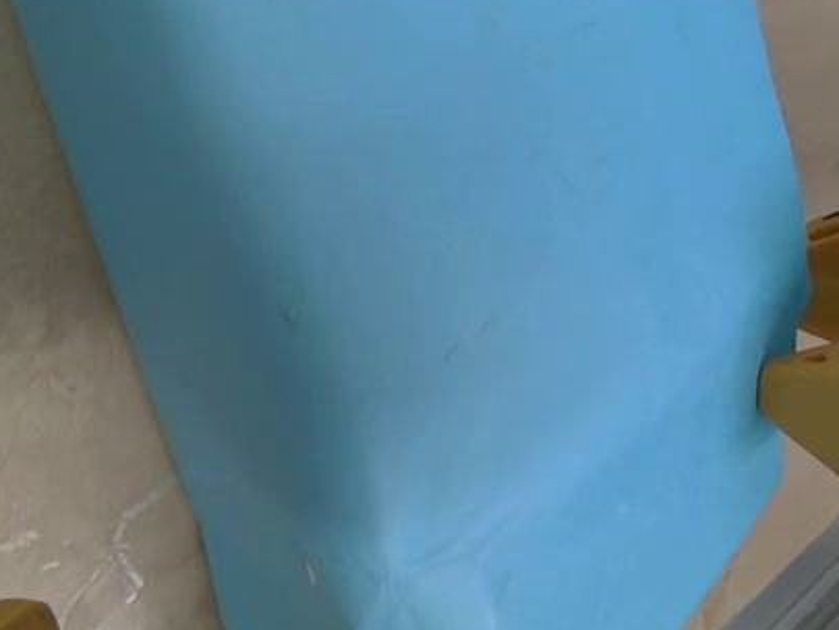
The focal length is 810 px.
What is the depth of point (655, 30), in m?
0.169
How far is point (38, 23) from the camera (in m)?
0.148
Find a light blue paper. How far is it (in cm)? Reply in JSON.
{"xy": [419, 115], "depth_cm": 13.2}
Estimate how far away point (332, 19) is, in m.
0.123
